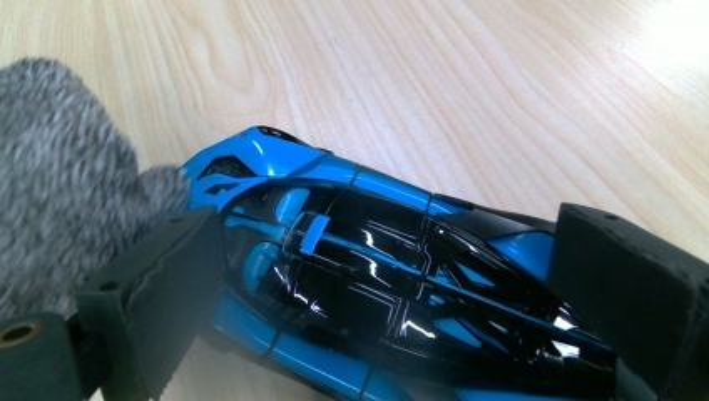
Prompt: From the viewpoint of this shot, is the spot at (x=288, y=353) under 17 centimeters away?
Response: Yep.

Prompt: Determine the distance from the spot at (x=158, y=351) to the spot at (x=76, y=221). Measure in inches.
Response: 1.6 inches.

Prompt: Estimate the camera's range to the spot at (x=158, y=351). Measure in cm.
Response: 6.0 centimeters.

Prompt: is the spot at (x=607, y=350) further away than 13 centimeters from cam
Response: Nope.

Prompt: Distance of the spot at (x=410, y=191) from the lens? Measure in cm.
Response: 10.6 centimeters.

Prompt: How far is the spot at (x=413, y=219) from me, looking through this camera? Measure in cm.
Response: 9.5 centimeters.

